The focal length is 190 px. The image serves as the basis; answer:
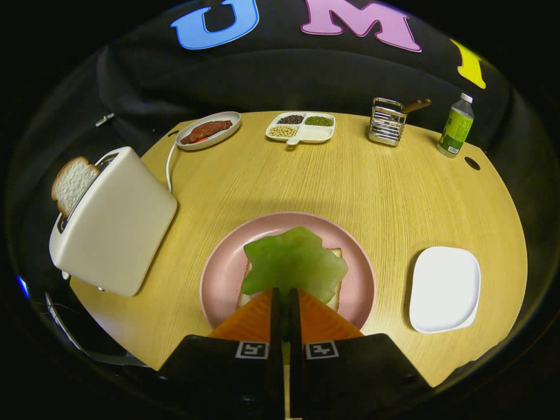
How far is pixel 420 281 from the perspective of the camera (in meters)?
0.174

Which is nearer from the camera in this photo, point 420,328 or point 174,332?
point 420,328

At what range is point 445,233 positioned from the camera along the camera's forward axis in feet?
0.691

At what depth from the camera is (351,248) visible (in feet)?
0.673

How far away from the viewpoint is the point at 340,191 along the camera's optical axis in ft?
0.958

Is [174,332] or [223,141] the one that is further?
[223,141]

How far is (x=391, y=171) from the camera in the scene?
1.013 feet

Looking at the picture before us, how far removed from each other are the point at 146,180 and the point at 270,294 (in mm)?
249

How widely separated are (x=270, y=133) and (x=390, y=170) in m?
0.278

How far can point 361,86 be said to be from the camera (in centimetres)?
41.9

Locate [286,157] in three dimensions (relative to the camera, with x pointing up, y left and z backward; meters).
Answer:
(0.119, -0.013, -0.367)

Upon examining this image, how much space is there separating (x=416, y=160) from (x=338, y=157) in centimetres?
18.0

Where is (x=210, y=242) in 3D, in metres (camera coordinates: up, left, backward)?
(-0.053, 0.101, -0.263)

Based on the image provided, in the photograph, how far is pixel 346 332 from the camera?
0.247 ft

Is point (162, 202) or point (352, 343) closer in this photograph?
point (352, 343)

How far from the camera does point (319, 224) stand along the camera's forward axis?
0.228 m

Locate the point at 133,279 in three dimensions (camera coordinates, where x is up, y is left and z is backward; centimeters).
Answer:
(-11.7, 22.6, -21.0)

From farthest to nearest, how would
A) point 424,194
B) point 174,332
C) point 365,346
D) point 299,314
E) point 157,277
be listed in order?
1. point 424,194
2. point 157,277
3. point 174,332
4. point 299,314
5. point 365,346

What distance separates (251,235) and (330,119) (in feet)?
1.335

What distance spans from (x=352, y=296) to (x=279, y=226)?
131mm

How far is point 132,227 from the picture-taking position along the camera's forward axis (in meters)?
0.217

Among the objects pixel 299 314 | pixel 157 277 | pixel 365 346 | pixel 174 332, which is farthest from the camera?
pixel 157 277

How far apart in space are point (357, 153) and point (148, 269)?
0.457 m
